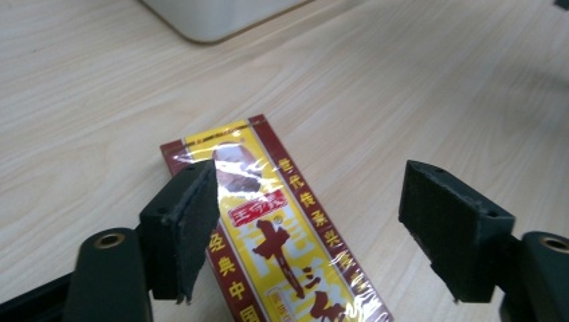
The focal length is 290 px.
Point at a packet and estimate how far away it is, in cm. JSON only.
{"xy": [291, 277], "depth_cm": 12.4}
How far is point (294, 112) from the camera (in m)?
0.206
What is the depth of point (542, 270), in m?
0.055
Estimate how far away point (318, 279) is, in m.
0.125
